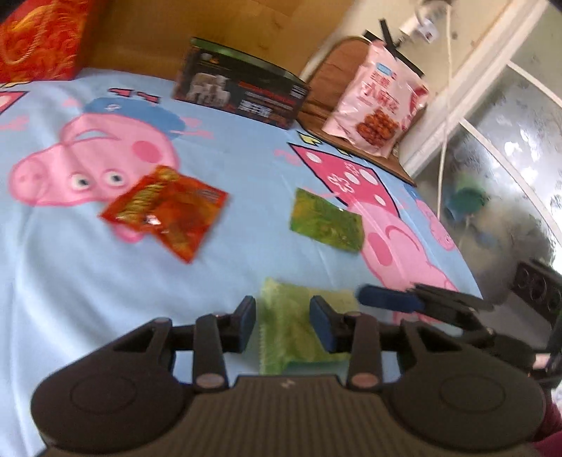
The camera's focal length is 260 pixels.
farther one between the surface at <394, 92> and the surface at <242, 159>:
surface at <394, 92>
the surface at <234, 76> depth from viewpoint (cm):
30.8
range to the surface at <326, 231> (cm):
24.9
